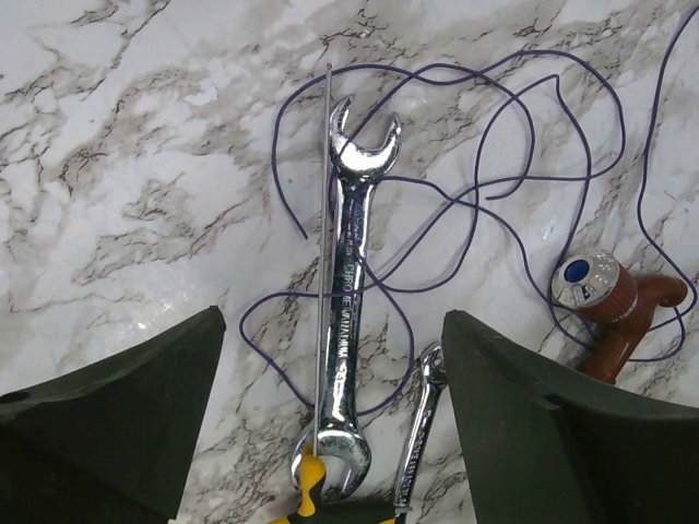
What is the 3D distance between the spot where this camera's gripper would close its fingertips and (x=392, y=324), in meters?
0.10

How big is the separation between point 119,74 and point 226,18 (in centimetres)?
5.9

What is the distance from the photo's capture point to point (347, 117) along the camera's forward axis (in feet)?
0.75

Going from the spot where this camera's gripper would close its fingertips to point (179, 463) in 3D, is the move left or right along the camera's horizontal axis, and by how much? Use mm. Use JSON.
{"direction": "left", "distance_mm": 39}

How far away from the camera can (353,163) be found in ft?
0.75

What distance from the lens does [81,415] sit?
0.07 meters

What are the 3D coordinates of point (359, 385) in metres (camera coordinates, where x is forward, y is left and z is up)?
(0.250, -0.004, -0.069)

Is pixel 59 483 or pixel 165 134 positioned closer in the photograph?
pixel 59 483

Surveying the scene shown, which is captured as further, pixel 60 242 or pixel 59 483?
pixel 60 242

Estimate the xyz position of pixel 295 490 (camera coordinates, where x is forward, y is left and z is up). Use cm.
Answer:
(25.0, 3.4, -13.2)

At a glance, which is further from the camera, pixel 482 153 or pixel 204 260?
pixel 482 153

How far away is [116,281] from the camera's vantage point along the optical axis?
215 mm

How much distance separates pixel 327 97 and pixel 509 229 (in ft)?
0.43

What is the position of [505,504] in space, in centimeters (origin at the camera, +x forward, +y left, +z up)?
(9.3, -3.3, -5.2)

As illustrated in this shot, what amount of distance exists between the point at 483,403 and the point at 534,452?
2.8cm

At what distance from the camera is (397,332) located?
250 millimetres

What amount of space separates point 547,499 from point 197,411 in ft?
0.31

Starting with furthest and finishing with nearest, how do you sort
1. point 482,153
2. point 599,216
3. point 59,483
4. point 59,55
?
point 599,216 > point 482,153 > point 59,55 > point 59,483

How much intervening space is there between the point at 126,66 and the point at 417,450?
26.3 centimetres

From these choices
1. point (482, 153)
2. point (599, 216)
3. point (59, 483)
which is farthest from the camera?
point (599, 216)

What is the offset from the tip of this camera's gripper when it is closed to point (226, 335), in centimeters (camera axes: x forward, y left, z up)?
(8.1, 6.1, -1.8)

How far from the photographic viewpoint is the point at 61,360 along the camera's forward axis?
215 millimetres

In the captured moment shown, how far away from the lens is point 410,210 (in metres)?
0.24

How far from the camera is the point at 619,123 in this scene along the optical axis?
26.2 centimetres

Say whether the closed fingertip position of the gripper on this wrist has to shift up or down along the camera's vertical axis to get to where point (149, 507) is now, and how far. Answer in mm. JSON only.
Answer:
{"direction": "down", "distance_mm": 35}

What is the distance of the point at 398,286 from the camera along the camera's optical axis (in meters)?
0.25

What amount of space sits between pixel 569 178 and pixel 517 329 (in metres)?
0.10
